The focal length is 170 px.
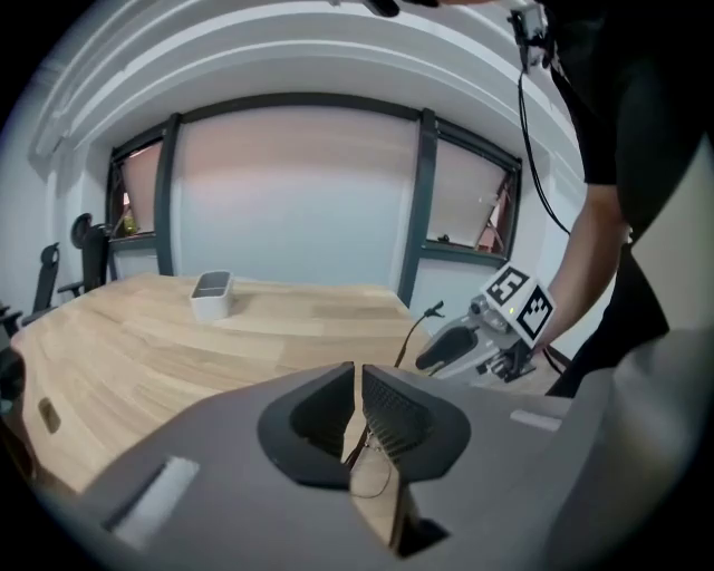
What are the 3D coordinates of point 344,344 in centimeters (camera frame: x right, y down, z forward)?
(-2.5, 12.5, 33.0)

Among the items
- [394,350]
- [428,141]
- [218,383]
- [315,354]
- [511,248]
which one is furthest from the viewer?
[511,248]

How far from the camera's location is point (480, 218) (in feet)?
4.042

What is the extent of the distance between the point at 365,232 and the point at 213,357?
95.8 cm

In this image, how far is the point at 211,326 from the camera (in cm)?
31.1

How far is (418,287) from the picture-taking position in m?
1.149

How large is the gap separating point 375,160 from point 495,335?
108.2cm

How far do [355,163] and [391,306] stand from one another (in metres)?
0.868

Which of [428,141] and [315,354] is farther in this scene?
[428,141]

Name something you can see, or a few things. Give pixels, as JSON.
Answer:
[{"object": "small white tray", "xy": [210, 296]}]

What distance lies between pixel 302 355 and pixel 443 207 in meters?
1.348

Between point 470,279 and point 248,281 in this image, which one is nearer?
point 248,281

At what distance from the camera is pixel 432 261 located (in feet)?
3.589

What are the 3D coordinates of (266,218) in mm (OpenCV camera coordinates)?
(-541, -389, 903)

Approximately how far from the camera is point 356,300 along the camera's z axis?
0.548 meters

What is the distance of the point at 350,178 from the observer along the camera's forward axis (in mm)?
904

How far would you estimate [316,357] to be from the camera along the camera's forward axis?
0.284 m

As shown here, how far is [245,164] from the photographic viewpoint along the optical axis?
2.560 ft
